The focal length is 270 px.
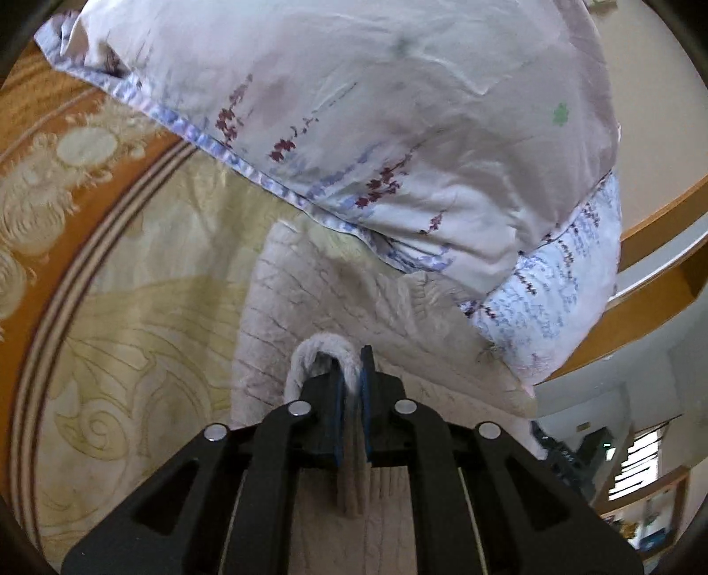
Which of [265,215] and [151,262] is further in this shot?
[265,215]

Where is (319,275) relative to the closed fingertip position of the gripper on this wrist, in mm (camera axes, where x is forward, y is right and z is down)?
(14, -18, -42)

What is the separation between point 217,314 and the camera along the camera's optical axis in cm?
11.7

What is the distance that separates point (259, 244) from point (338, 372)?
93 millimetres

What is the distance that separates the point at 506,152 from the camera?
0.155 meters

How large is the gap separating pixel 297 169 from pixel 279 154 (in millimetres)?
16

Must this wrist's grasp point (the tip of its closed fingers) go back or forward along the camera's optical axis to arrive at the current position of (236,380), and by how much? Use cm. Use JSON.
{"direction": "back", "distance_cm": 2.8}

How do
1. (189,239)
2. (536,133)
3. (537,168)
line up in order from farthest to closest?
(537,168) → (536,133) → (189,239)

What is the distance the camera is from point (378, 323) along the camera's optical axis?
195mm

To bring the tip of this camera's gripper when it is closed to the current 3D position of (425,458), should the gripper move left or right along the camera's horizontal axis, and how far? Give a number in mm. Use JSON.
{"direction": "right", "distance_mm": 18}

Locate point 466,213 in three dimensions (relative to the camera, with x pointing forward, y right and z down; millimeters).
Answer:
(201, 92, -61)

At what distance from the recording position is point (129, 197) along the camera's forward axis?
0.097 metres

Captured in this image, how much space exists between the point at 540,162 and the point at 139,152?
0.284 meters

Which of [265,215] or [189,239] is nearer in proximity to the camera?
[189,239]

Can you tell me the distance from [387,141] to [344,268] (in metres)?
0.088

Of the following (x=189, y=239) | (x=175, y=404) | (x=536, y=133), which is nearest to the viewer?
(x=175, y=404)

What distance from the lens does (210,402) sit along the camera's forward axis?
3.77 inches

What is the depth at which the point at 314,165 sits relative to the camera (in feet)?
0.495

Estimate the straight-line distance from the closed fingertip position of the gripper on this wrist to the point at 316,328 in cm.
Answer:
2.4

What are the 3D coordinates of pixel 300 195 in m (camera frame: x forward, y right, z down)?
(0.186, -0.038, -0.068)

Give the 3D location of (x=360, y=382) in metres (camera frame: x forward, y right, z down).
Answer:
(0.101, 0.003, 0.036)

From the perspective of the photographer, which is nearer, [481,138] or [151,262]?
[151,262]

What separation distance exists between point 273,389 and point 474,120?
0.182m

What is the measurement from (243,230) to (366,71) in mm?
111

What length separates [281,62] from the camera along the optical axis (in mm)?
93

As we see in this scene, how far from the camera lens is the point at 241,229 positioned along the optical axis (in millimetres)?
148

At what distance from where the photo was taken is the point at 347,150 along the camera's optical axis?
141mm
